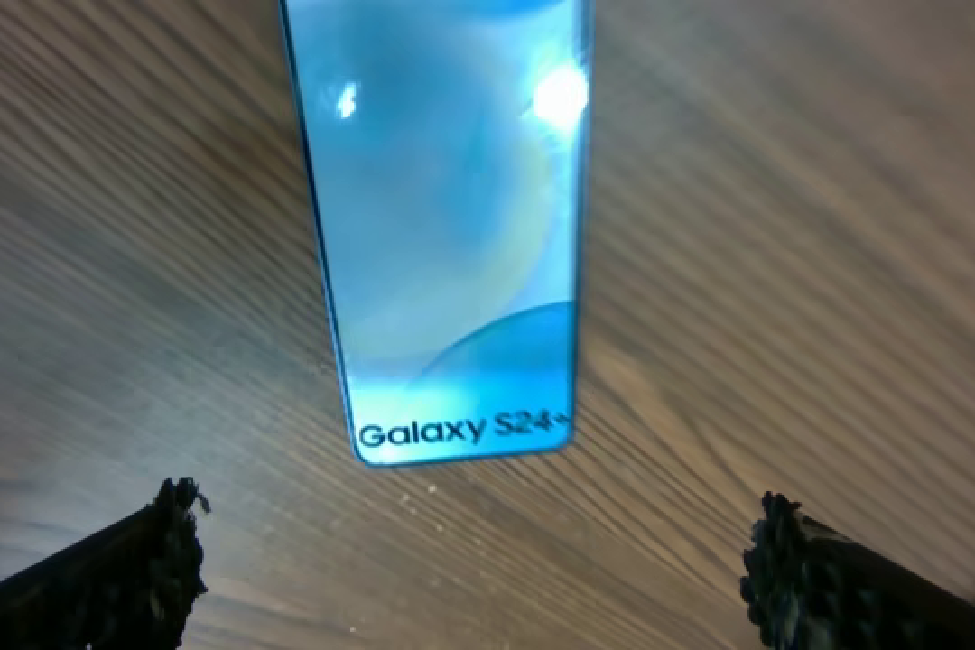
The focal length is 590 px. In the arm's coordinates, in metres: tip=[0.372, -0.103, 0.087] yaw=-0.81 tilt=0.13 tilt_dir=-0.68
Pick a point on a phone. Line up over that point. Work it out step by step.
Phone: pixel (441, 82)
Spot straight below the gripper: (439, 310)
Error right in the picture: about 0.003 m
Error up in the picture: about 0.064 m
Picture right, in the arm's axes = (cos(yaw), sin(yaw)) = (cos(-0.81), sin(-0.81)) = (0.689, -0.724)
Picture up, in the arm's axes = (-sin(yaw), cos(yaw)) = (0.724, 0.689)
Move = error right * picture right + error up * picture up = 0.003 * (0.689, -0.724) + 0.064 * (0.724, 0.689) = (0.048, 0.042) m
Target = tip + move = (0.372, -0.103) + (0.048, 0.042) = (0.420, -0.061) m
Distance to move = sqrt(0.048^2 + 0.042^2) = 0.064 m
Lined up already (within 0.02 m)? 0.064 >= 0.02, so no
